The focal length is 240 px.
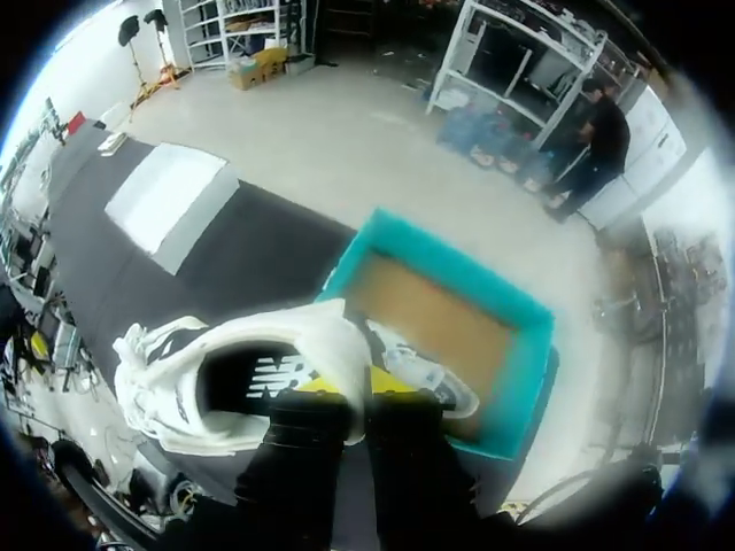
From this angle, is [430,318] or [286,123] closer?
[430,318]

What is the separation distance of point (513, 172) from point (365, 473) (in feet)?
7.861

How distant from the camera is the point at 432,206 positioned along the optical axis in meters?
1.590

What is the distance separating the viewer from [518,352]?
417 mm

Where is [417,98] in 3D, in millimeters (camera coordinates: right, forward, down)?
(656, 2179, -2080)

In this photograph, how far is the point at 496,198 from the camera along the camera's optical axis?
1.695 m

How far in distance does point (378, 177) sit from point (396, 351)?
1540 millimetres

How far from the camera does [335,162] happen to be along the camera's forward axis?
1.671 m

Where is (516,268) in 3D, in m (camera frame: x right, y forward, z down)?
(1.110, 1.475, -0.074)

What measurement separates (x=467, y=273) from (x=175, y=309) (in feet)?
2.044

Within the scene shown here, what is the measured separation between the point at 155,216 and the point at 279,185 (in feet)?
4.180

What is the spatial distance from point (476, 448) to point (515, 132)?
2.313 metres

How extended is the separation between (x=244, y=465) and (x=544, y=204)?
2704mm

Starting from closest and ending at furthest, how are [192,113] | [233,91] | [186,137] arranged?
[186,137] → [192,113] → [233,91]

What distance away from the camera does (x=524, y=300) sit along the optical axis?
0.368 metres

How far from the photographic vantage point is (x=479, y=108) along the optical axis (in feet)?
5.450

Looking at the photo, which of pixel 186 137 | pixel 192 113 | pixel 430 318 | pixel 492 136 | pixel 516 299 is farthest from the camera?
pixel 192 113

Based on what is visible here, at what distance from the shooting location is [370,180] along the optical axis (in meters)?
1.629

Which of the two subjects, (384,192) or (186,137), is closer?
(384,192)

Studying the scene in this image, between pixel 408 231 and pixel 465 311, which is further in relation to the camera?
pixel 465 311

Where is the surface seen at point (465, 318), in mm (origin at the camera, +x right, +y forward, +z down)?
(226, 484, 86)

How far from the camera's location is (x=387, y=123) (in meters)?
1.911

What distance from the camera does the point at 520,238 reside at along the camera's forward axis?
157.6cm
